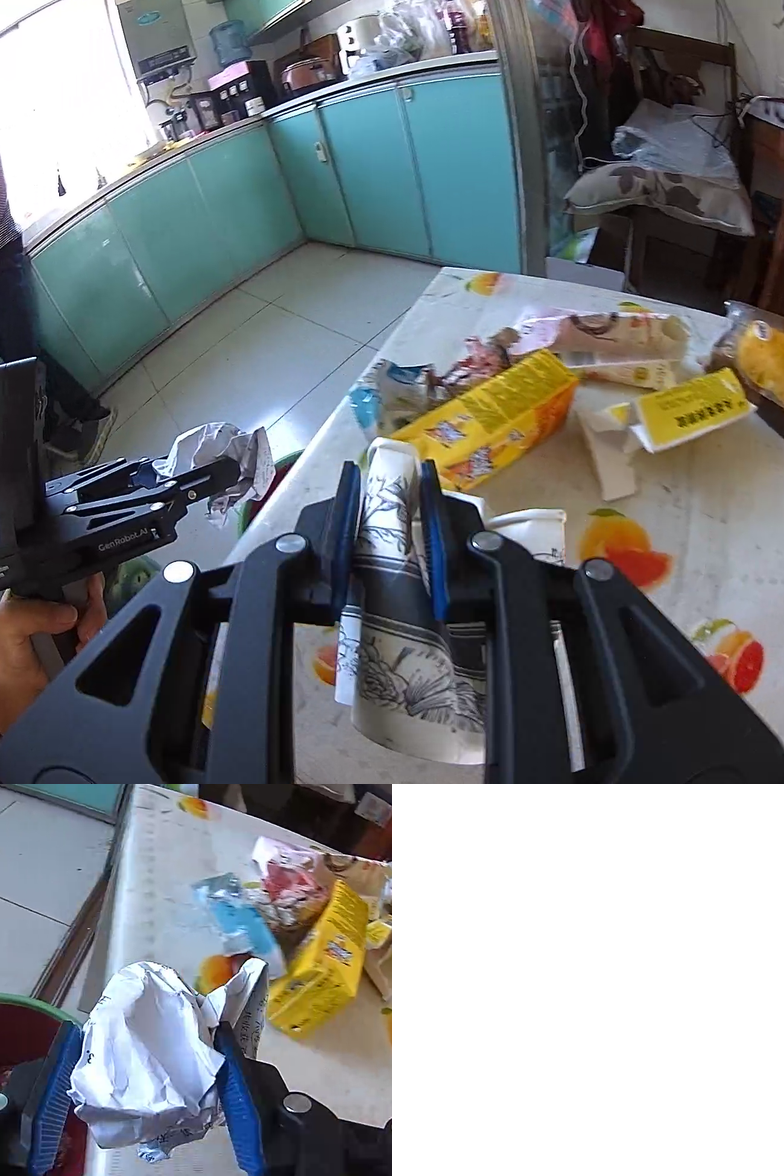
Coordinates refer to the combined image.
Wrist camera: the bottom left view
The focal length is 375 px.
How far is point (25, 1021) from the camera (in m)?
0.431
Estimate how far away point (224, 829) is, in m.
0.395
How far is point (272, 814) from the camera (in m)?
1.460
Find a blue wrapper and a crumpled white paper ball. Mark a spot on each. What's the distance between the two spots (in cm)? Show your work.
Blue wrapper: at (236, 920), depth ~ 21.0 cm
Crumpled white paper ball: at (151, 1060), depth ~ 9.4 cm
Offset across the image ~ 6.6 cm
Depth offset = 21.0 - 9.4 = 11.6 cm
Straight-line distance = sqrt(offset across the image**2 + depth offset**2) = sqrt(6.6**2 + 11.6**2) = 13.3 cm
